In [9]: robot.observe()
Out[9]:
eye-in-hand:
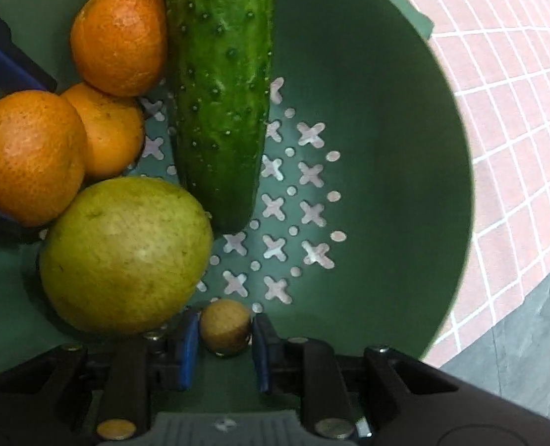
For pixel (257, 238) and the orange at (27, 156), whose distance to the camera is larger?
pixel (257, 238)
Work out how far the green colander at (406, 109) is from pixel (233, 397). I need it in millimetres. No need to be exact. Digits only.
123
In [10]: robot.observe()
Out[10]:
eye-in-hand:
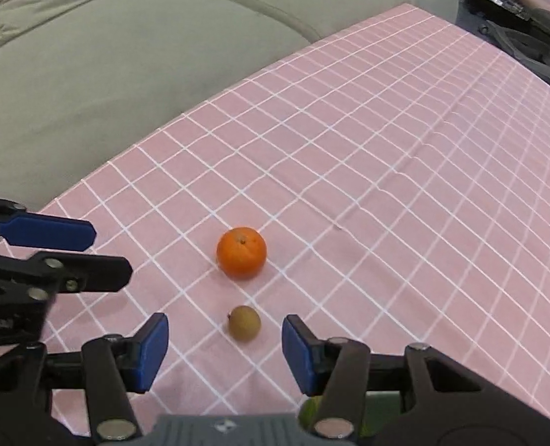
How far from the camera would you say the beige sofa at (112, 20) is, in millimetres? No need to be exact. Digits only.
608
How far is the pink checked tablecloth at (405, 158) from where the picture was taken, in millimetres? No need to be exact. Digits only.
435
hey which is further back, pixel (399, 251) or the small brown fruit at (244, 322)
pixel (399, 251)
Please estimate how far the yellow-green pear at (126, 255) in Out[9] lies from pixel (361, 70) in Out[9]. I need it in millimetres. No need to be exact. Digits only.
116
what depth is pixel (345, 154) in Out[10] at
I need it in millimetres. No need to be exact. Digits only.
430
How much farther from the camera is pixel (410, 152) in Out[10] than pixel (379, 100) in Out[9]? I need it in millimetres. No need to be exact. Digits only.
299
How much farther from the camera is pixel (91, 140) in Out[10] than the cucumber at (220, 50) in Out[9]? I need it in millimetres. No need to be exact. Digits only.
322
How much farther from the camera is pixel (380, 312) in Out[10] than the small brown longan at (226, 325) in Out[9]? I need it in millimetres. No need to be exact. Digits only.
188
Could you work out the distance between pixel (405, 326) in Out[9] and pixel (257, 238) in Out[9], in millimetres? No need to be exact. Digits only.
79
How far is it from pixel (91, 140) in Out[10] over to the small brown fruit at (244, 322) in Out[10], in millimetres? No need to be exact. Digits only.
316
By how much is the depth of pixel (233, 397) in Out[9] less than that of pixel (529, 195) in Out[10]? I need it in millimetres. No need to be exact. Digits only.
308
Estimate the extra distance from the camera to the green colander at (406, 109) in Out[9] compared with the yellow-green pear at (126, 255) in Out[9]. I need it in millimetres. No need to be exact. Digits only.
27
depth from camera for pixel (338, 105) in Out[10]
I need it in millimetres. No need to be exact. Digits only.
484
